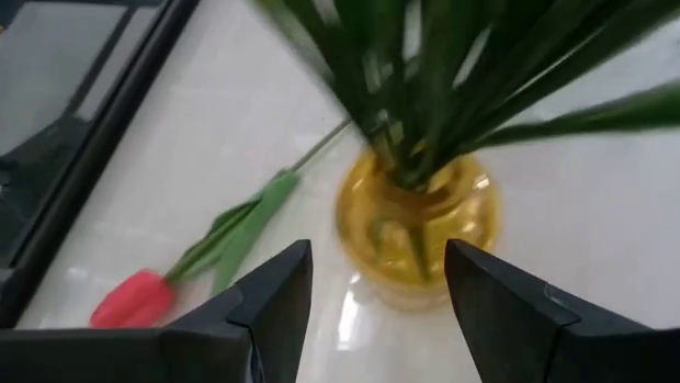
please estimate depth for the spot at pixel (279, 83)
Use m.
0.299

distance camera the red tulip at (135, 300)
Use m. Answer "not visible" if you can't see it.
0.217

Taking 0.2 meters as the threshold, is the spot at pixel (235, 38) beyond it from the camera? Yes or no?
yes

